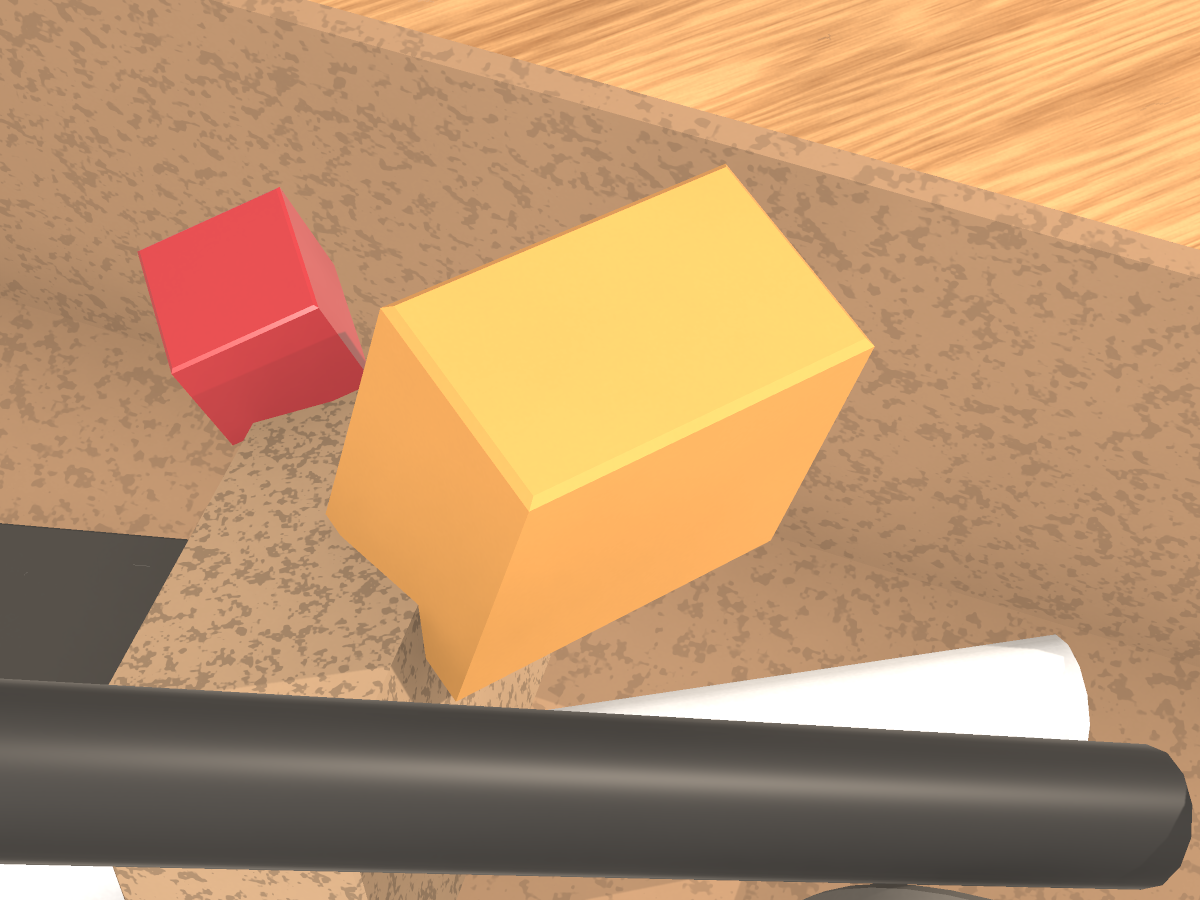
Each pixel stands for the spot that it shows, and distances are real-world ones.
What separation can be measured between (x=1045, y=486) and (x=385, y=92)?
14.7 cm

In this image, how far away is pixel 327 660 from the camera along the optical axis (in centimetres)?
41.2

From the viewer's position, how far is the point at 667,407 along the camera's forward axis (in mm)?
389

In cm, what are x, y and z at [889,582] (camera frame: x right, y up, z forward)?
(6.0, -2.8, 54.3)

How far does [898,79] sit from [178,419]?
0.193 meters

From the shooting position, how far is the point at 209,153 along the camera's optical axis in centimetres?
51.0

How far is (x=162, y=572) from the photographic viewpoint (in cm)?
49.0

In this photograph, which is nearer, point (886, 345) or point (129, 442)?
point (886, 345)

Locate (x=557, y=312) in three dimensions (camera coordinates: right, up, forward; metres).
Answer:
(-0.006, 0.021, 0.395)

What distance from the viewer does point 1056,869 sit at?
0.431 m

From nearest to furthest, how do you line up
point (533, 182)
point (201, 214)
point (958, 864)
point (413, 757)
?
point (413, 757), point (958, 864), point (533, 182), point (201, 214)

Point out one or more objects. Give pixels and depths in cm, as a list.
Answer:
- cube [252, 315]: 44.2 cm

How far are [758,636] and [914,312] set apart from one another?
91 millimetres

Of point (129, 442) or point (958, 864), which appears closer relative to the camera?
point (958, 864)

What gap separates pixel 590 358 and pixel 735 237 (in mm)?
36

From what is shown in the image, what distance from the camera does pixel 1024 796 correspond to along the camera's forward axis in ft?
1.391

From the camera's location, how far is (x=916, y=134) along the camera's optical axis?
61.7cm

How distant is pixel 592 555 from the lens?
406 mm
